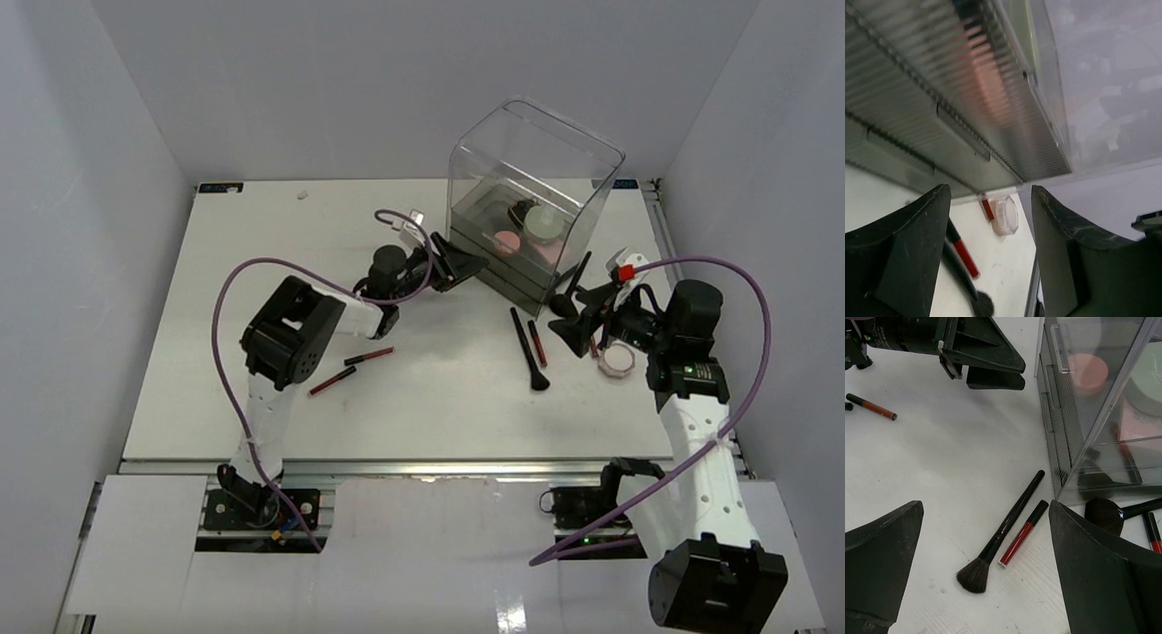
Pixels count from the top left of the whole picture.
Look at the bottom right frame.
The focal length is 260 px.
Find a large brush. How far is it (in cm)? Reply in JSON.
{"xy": [1115, 512], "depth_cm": 34.2}
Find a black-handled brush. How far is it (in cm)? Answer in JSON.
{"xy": [1006, 531], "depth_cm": 34.5}
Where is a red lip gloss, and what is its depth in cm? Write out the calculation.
Location: (1024, 533)
Edges: (1002, 564), (1045, 501)
Size in the image = √((1045 - 1002)² + (564 - 501)²) = 76 px
Physical size ≈ 10.2 cm
Depth = focal length × physical size / size in the image = 260 × 10.2 / 76 = 34.9 cm
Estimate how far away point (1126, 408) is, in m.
0.279
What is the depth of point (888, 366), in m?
0.496
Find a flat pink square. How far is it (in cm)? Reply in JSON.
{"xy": [1145, 426], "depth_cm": 26.2}
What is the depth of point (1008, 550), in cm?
33.4
